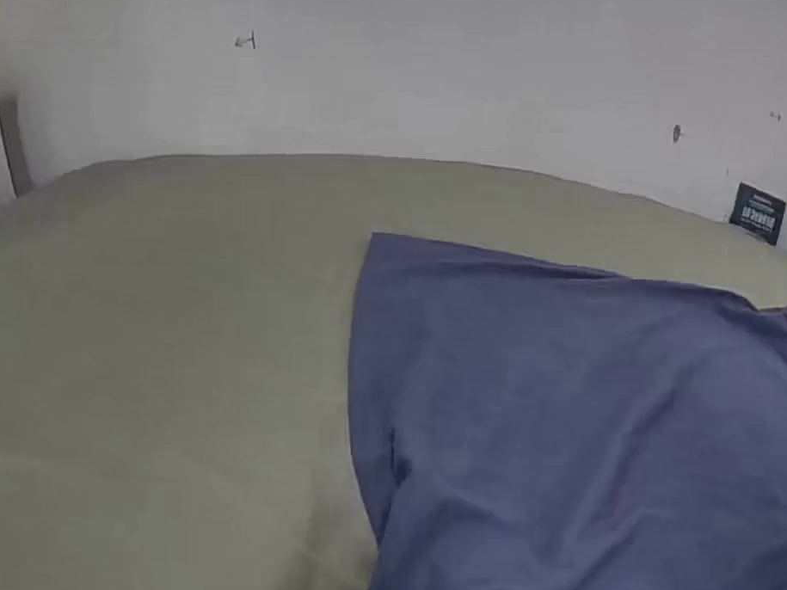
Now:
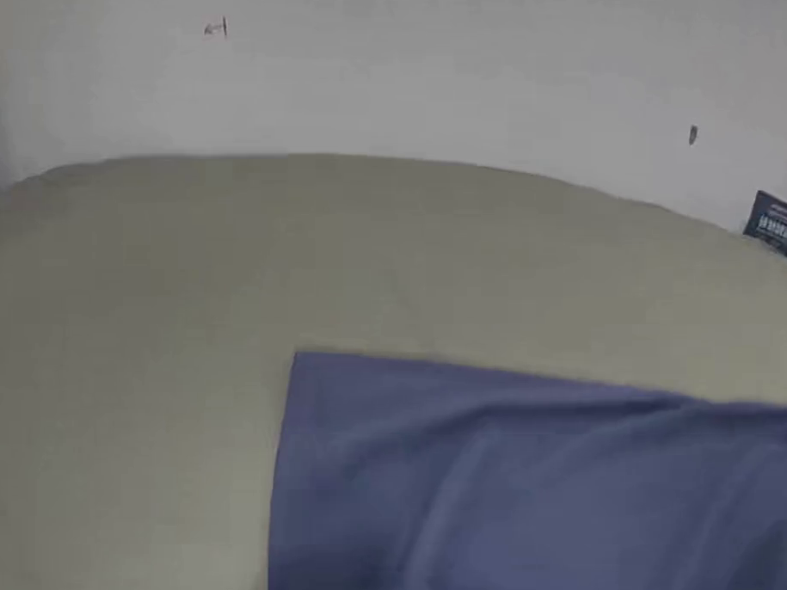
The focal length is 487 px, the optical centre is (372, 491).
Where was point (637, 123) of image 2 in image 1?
[624, 123]
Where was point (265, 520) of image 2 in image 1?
[333, 376]
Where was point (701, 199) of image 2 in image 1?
[686, 192]
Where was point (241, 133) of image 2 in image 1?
[267, 136]
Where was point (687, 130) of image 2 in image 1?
[670, 129]
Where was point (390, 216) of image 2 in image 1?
[407, 199]
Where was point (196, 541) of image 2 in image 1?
[282, 388]
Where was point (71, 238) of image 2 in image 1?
[132, 214]
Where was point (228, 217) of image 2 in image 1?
[270, 199]
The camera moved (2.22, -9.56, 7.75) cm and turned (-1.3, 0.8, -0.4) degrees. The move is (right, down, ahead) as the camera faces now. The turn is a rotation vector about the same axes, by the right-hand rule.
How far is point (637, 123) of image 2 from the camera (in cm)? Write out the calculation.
In image 1: (624, 123)
Lens distortion: too large to triangulate
Depth by eye ≈ 70.3 cm
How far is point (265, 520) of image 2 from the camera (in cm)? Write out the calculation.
In image 1: (333, 376)
Lens distortion: small
Corrected for the turn = (333, 376) rotated by (1.3, -0.8, 0.4) degrees = (327, 364)
Parallax in y = 364 - 520 = -156 px
Pixels from centre = 364 - 491 = -127 px
Depth = (focal length · move down - pixels from centre · move ahead) / parallax = (487 · (-9.56) - (-127) · 7.75) / (-156) = (-4655.72 - (-984.25)) / (-156) = -3671.47 / (-156) = 23.5 cm
